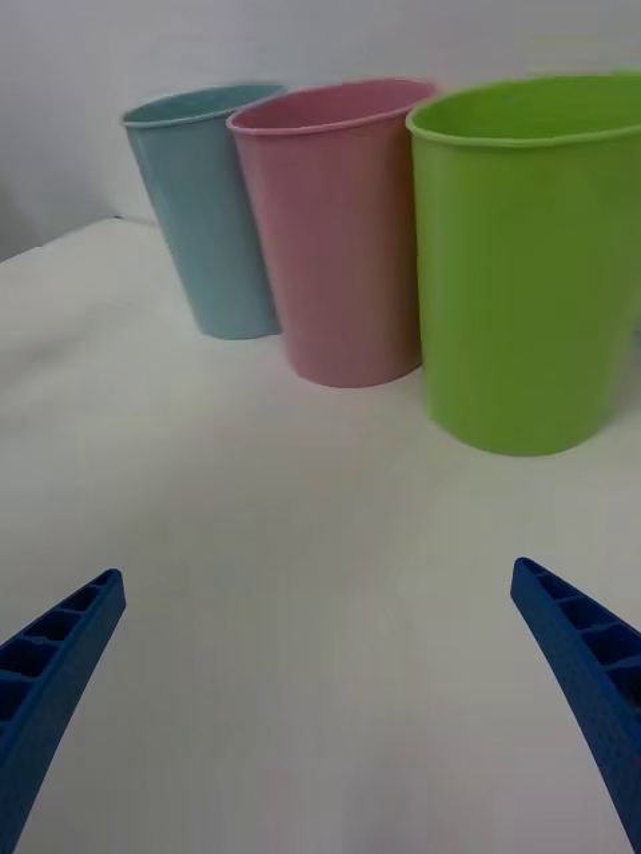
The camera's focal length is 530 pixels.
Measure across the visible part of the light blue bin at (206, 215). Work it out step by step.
Real span ≈ 25.6 cm
Edges: (204, 90), (204, 332)
Span in pixels = 332 − 90 = 242 px
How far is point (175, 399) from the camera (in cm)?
51.5
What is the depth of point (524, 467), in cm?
38.8
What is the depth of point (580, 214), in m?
0.274
